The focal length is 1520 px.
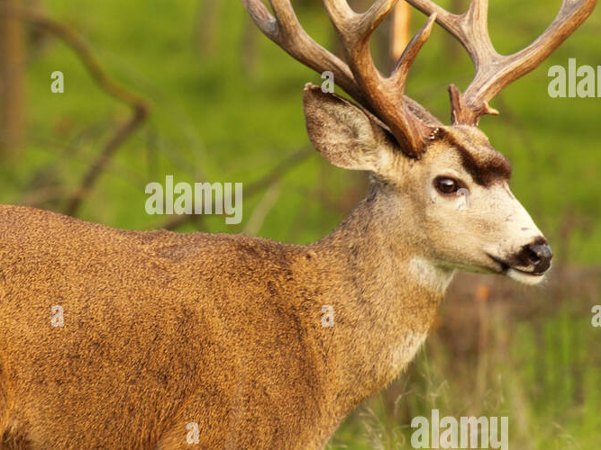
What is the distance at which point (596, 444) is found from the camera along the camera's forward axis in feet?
23.7

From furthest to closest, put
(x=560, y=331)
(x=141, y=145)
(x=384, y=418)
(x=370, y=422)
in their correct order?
(x=141, y=145), (x=560, y=331), (x=384, y=418), (x=370, y=422)

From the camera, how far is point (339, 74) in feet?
15.5

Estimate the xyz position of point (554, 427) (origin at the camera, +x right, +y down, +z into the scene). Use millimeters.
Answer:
(1151, 923, 6975)

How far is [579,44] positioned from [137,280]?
1212 cm

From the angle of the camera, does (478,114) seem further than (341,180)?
No

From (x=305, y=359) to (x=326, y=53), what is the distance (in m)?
0.95

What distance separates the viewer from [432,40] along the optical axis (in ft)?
50.9

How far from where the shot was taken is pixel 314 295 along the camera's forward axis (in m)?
4.67

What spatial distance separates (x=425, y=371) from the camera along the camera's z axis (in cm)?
617

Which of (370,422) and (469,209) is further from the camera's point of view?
(370,422)

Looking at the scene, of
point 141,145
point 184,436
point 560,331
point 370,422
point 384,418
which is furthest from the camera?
point 141,145

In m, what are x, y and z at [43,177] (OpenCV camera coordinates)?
(-1.47, -0.27, 8.63)

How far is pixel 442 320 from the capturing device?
7.44 m

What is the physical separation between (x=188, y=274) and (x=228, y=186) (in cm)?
289

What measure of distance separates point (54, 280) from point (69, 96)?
30.3 ft

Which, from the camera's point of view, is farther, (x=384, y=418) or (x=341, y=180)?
(x=341, y=180)

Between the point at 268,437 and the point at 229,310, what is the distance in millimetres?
397

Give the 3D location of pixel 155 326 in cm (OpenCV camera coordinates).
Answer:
(-42, 29, 438)

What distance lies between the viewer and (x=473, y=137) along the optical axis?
4.68 m

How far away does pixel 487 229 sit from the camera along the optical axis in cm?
453

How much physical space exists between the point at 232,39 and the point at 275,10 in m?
11.3

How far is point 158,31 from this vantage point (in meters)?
15.6
